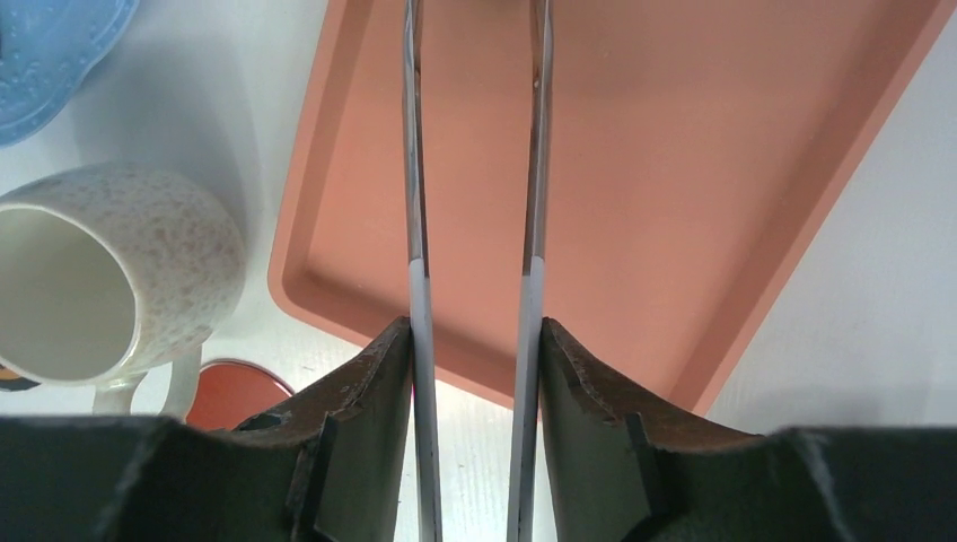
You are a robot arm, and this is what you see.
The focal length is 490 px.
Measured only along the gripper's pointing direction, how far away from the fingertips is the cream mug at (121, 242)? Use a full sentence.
The remaining forward travel before the fingers are even with the cream mug at (121, 242) is 0.043 meters.
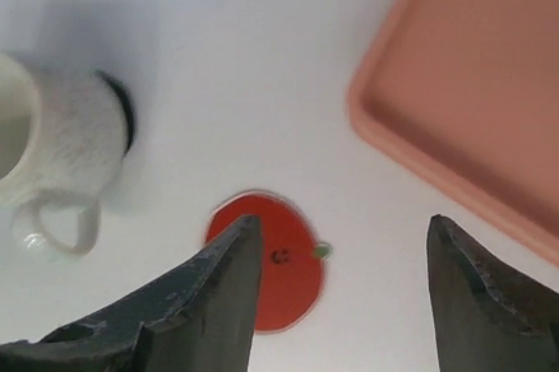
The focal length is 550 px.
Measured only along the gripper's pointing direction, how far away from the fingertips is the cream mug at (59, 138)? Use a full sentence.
The remaining forward travel before the fingers are even with the cream mug at (59, 138) is 0.115 meters.
